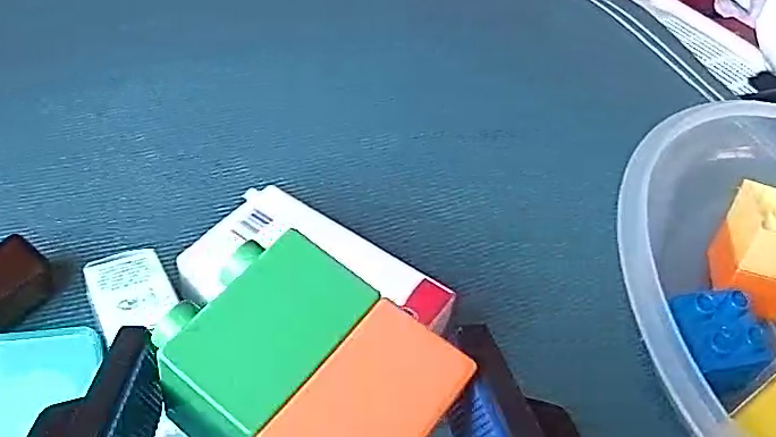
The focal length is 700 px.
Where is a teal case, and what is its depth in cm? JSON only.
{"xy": [22, 370], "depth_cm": 19.1}
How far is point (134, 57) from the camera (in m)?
0.358
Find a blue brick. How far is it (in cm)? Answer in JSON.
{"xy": [720, 329], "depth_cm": 20.1}
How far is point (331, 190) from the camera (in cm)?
28.6
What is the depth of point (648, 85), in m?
0.369
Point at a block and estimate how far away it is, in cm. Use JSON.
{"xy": [273, 325], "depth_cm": 10.7}
